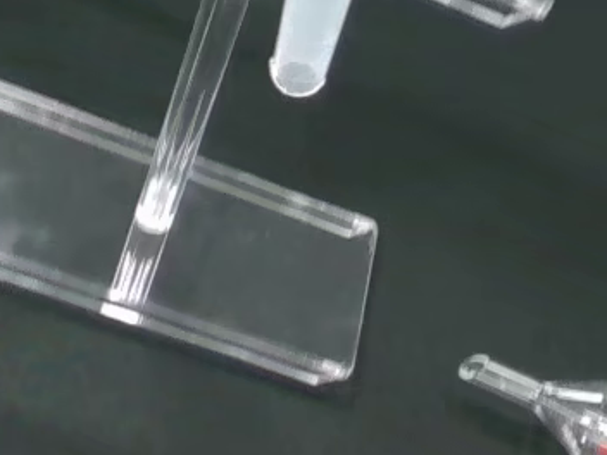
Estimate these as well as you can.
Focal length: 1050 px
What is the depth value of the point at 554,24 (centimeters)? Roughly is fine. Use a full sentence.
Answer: From the lens, the point at 554,24 is about 72 cm away.
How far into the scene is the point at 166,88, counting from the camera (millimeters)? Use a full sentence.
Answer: The distance between the lens and the point at 166,88 is 533 mm.
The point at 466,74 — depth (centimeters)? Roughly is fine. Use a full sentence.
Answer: The camera sees the point at 466,74 at a depth of 63 cm.
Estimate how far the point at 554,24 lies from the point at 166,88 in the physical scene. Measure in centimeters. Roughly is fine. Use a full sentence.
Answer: The straight-line distance between the point at 166,88 and the point at 554,24 is 31 cm.
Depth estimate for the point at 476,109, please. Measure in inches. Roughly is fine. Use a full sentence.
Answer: Relative to the camera, the point at 476,109 sits at a depth of 24 in.
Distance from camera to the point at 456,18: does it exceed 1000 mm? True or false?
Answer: false
